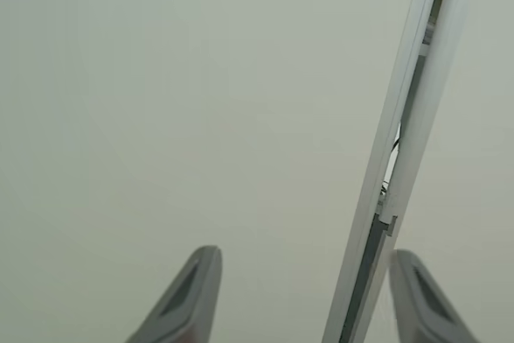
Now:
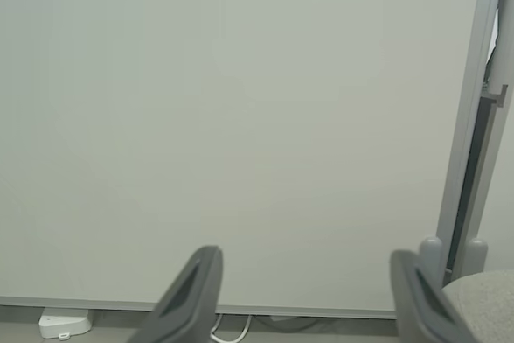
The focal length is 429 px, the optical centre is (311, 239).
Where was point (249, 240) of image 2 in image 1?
[118, 333]
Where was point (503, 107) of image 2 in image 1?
[391, 236]
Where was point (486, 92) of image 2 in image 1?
[379, 217]
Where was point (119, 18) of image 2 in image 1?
[6, 84]
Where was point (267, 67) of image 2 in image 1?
[161, 161]
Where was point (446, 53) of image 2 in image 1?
[342, 178]
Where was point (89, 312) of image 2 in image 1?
out of view
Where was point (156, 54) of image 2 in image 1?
[41, 127]
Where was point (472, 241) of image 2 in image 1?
out of view
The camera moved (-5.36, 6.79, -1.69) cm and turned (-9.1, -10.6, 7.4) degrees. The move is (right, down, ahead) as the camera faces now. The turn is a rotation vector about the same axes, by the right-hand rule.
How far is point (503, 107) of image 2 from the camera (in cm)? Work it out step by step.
In image 1: (391, 236)
Lens distortion: small
With the camera's turn undone = (391, 236) rotated by (9.1, 10.6, -7.4) degrees = (473, 149)
Shift in y = 149 - 107 = 42 px
Pixels from centre = 149 - 239 = -90 px
Depth = (focal length * move down - pixels from centre * move ahead) / shift = (429 * 6.79 - (-90) * (-1.69)) / 42 = (2912.91 - 152.1) / 42 = 2760.81 / 42 = 65.7 cm
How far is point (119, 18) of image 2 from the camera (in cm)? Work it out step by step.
In image 1: (6, 84)
Lens distortion: too large to triangulate
Depth by eye ≈ 61.1 cm
